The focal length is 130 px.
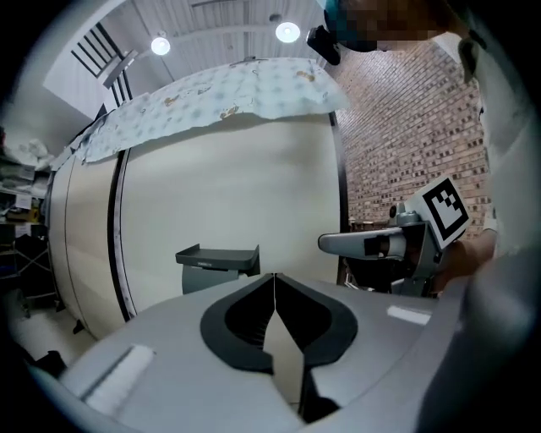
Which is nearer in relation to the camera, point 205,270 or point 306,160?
point 205,270

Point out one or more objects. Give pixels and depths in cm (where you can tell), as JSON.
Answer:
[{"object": "brick wall", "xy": [406, 128]}, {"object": "holder", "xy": [217, 258], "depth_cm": 23.9}]

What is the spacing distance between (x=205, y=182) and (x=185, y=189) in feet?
0.250

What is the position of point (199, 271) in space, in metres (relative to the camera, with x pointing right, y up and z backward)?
(-0.152, -0.121, -0.234)

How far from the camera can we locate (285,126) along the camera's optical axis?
1.112ft

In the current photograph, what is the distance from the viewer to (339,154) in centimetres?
32.9

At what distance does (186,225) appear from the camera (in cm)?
34.7

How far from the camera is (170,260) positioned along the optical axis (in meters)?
0.349

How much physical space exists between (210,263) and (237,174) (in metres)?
0.239

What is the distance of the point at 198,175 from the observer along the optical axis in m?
0.351

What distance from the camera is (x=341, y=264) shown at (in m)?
0.321

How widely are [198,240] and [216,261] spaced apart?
0.508 ft

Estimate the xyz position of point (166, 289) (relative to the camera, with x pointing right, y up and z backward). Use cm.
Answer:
(-38.8, -27.8, -35.0)

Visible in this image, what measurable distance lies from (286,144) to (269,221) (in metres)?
0.228

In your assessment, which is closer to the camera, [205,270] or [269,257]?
[205,270]

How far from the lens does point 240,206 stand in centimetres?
33.9

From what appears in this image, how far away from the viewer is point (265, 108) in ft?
1.078

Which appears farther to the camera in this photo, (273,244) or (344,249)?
(273,244)
